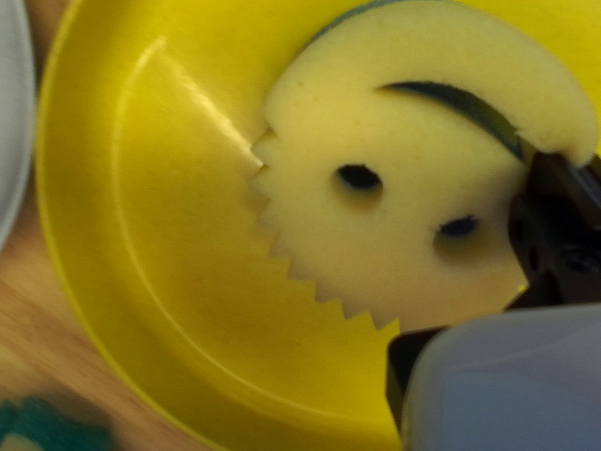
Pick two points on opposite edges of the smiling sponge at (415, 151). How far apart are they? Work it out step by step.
True size ~ 9.6 cm
Endpoints: (336, 300), (489, 14)
Size in the image = sqrt((489 - 336)**2 + (300 - 14)**2) = 324 px
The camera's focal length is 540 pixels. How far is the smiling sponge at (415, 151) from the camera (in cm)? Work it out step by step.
Depth = focal length * true size / size in the image = 540 * 9.6 / 324 = 16.0 cm
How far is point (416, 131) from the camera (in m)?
0.143
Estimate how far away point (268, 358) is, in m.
0.226
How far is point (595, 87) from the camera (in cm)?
18.9
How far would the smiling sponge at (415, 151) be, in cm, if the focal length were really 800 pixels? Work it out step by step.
Depth = focal length * true size / size in the image = 800 * 9.6 / 324 = 23.7 cm
